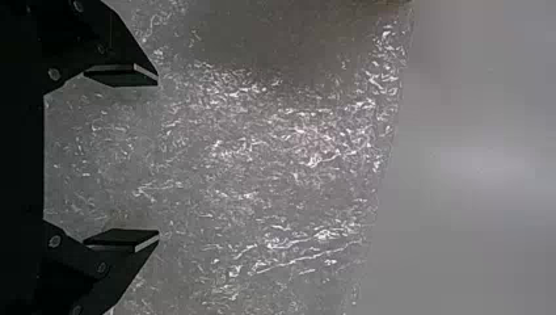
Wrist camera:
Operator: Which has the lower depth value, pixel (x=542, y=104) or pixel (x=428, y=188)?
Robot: pixel (x=428, y=188)
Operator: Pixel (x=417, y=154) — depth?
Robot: 232 millimeters
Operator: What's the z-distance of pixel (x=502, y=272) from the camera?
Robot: 253 millimeters
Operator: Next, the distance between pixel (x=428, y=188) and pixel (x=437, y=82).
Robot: 93 millimeters
